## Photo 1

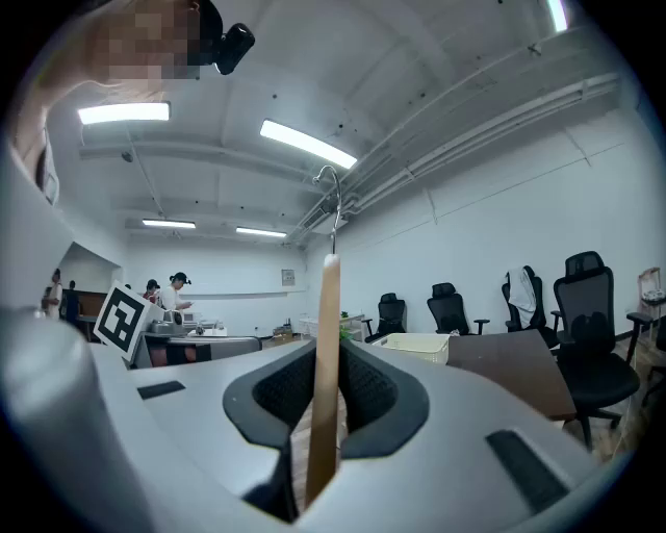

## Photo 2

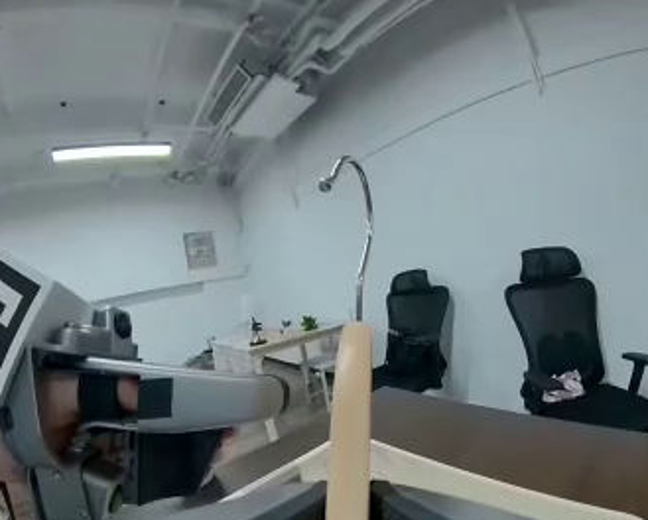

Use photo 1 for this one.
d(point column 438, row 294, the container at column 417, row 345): 1.52 m.
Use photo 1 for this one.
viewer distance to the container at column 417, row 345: 0.82 m.
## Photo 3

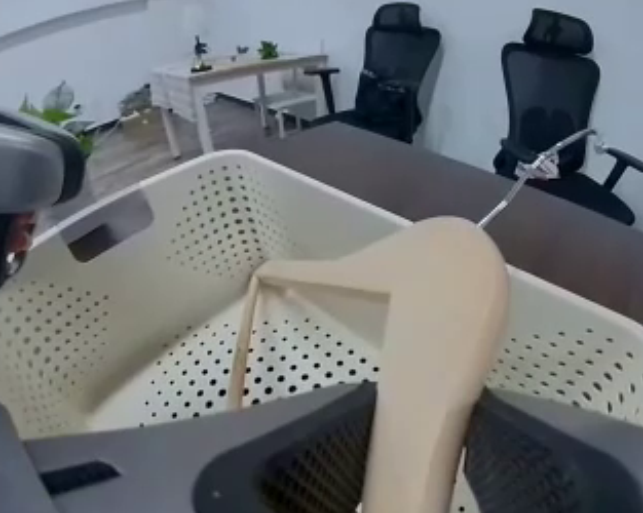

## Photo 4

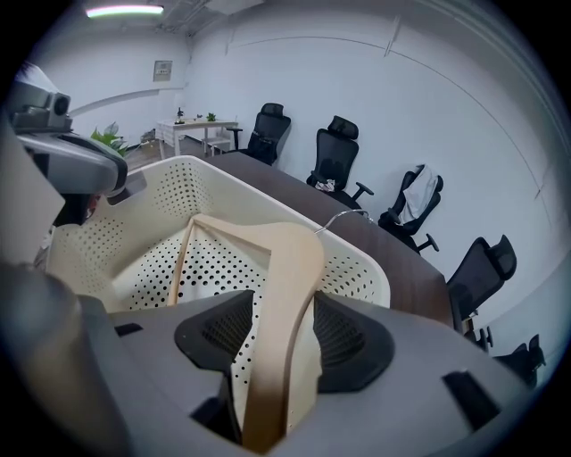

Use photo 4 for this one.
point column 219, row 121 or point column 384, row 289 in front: Point column 384, row 289.
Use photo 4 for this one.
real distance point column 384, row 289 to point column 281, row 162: 2.14 m.
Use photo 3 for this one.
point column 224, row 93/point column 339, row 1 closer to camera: Point column 339, row 1.
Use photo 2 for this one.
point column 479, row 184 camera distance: 1.83 m.
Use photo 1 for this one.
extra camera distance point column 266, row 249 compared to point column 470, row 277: 3.23 m.
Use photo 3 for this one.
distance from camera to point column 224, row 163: 0.29 m.
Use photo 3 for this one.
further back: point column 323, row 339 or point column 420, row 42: Point column 420, row 42.
